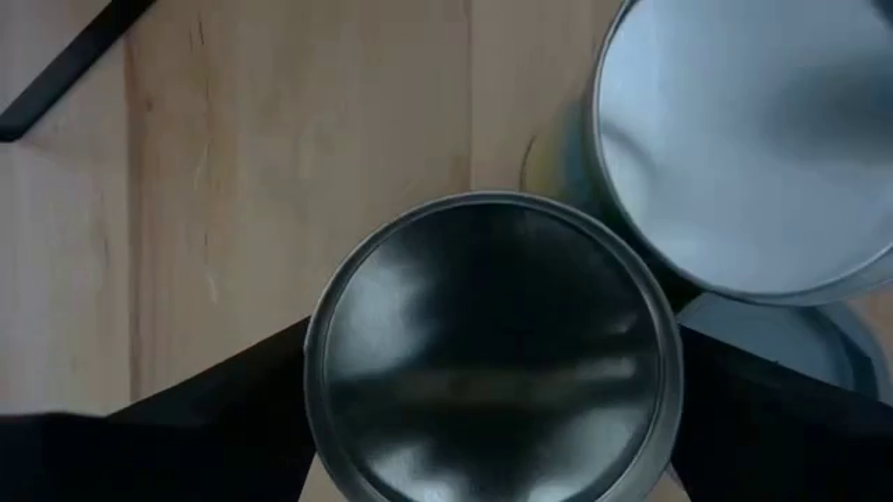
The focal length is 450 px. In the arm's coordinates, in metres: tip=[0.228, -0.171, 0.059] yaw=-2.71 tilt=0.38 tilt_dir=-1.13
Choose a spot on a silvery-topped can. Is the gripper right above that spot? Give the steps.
Silvery-topped can: at (496, 347)
Spot straight below the gripper: (491, 334)
Error right in the image ≈ -0.001 m
Error up in the image ≈ 0.002 m
Image right, in the arm's axes = (cos(yaw), sin(yaw)) = (cos(-2.71), sin(-2.71)) = (-0.908, -0.418)
Image up, in the arm's axes = (-sin(yaw), cos(yaw)) = (0.418, -0.908)
Move = error right × image right + error up × image up = -0.001 × (-0.908, -0.418) + 0.002 × (0.418, -0.908) = (0.002, -0.001) m
Goal = tip + move = (0.228, -0.171) + (0.002, -0.001) = (0.230, -0.172) m
Distance to move = √(0.002² + (-0.001)²) = 0.002 m
Lined up (within 0.02 m)? 0.002 < 0.02, so yes
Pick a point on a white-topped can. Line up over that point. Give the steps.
White-topped can: at (754, 140)
Spot straight below the gripper: (491, 334)
Error right in the image ≈ 0.043 m
Error up in the image ≈ 0.038 m
Image right, in the arm's axes = (cos(yaw), sin(yaw)) = (cos(-2.71), sin(-2.71)) = (-0.908, -0.418)
Image up, in the arm's axes = (-sin(yaw), cos(yaw)) = (0.418, -0.908)
Move = error right × image right + error up × image up = 0.043 × (-0.908, -0.418) + 0.038 × (0.418, -0.908) = (-0.023, -0.052) m
Goal = tip + move = (0.228, -0.171) + (-0.023, -0.052) = (0.205, -0.223) m
Distance to move = √((-0.023)² + (-0.052)²) = 0.057 m
Already lined up (within 0.02 m)? 0.057 ≥ 0.02, so no
